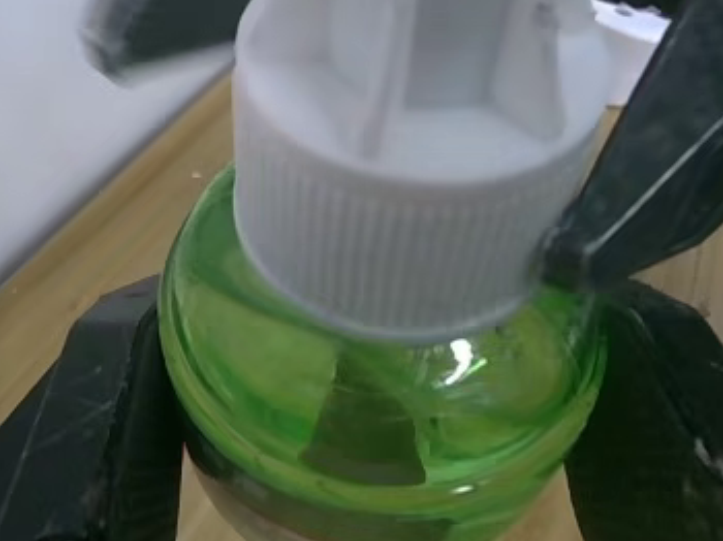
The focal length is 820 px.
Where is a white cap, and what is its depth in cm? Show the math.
Position in the image: (424, 77)
Endpoints: (238, 36), (600, 36)
Apparent span = 600 − 238 = 362 px
Actual span ≈ 2.5 cm
Distance = focal length × actual span / apparent span = 820 × 2.5 / 362 = 5.7 cm
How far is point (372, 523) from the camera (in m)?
0.067
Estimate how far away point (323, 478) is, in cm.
6.5
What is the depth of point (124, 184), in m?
0.332
